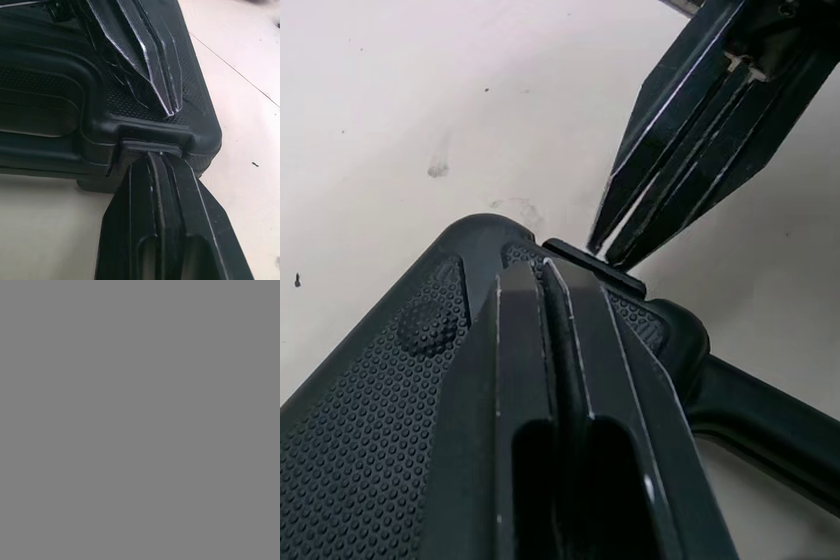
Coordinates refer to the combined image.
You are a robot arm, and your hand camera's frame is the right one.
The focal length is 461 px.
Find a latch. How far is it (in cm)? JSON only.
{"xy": [594, 258], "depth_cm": 11.9}
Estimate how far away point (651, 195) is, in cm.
11.3
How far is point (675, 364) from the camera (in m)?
0.103
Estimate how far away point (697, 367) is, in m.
0.105
